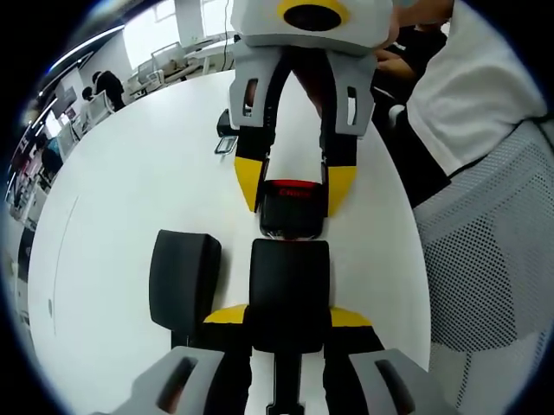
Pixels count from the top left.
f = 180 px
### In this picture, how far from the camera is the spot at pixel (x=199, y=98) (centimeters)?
about 27.4 centimetres

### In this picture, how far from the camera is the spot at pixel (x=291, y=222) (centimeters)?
about 13.6 centimetres

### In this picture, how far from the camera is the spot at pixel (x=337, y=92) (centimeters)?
about 9.6 centimetres

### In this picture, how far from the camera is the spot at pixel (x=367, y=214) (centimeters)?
about 15.9 centimetres

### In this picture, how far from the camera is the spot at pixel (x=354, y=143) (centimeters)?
about 11.6 centimetres

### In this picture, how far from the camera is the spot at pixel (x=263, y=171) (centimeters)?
about 13.4 centimetres

